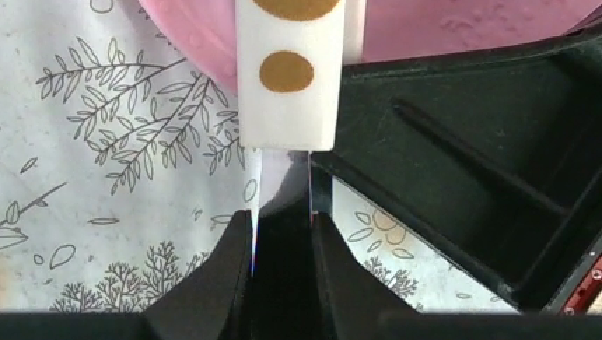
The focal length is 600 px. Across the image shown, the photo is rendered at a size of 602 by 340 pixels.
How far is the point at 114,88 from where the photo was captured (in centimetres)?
17.6

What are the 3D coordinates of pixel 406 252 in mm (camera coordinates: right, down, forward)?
(38, 30, 222)

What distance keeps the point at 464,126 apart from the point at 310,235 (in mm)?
51

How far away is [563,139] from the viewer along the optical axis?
0.492 feet

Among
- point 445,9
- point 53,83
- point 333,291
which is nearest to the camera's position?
point 333,291

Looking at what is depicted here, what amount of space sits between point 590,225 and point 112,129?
0.130m

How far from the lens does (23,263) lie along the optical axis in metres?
0.171

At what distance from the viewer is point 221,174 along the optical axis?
0.629 feet

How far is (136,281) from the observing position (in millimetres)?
184

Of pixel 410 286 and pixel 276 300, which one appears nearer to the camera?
pixel 276 300

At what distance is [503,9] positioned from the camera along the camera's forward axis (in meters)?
0.219

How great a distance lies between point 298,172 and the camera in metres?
0.136

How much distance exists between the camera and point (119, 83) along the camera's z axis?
17.7 cm

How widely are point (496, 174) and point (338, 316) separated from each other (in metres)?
0.078

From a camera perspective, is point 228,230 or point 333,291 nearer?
point 333,291

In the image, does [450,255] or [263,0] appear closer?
[263,0]

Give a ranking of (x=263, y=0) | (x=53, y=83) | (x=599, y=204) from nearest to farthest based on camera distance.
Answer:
(x=263, y=0) < (x=599, y=204) < (x=53, y=83)

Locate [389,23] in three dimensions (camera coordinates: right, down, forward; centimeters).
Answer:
(3.0, -5.0, 20.4)

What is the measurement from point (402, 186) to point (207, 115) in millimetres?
69

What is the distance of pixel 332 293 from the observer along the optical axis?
0.306ft

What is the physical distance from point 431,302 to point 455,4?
0.110 metres

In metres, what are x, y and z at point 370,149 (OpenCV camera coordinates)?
(0.017, -0.005, 0.151)

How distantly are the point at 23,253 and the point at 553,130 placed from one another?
14.7 cm
